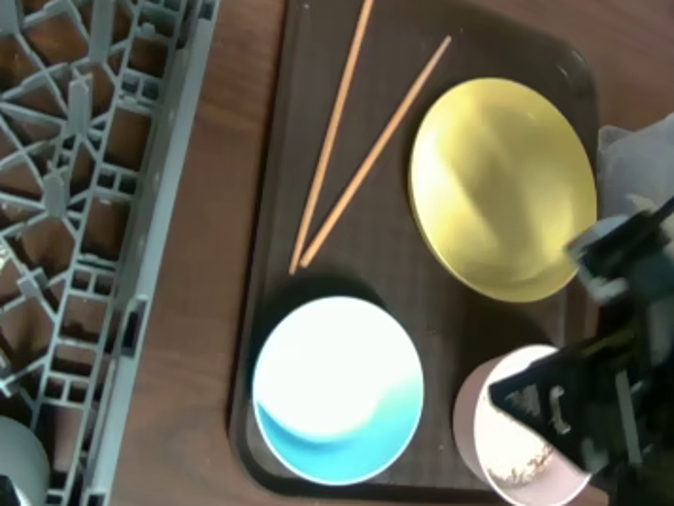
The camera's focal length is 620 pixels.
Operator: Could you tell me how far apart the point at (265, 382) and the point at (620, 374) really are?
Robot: 8.7 inches or so.
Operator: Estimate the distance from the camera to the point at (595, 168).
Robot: The camera is 22.6 inches from the point at (595, 168).
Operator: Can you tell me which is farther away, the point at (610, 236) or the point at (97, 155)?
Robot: That would be the point at (97, 155).
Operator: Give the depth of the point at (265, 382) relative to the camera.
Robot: Roughly 16.4 inches from the viewpoint.
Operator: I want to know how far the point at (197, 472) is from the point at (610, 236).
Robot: approx 11.5 inches
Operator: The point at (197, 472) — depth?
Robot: Around 15.7 inches.
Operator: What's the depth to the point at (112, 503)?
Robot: The camera is 14.8 inches from the point at (112, 503).
